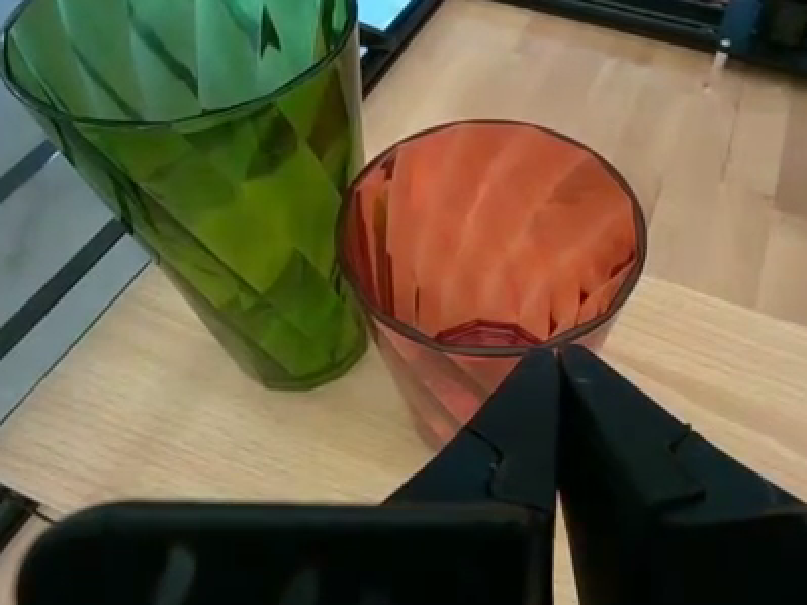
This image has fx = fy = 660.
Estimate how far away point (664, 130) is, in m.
0.614
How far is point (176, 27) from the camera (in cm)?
21.0
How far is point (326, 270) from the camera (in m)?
0.231
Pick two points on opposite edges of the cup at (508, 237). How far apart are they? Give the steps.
Real span: about 8.4 cm
Endpoints: (371, 324), (616, 170)
Apparent span = sqrt((616 - 371)^2 + (324 - 170)^2) = 289 px
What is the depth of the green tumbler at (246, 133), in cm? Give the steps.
Real span: about 8.7 cm
Endpoints: (130, 231), (356, 42)
Apparent span = sqrt((356 - 130)^2 + (231 - 42)^2) = 295 px
Distance = focal length * real span / apparent span = 660 * 8.7 / 295 = 19.5 cm
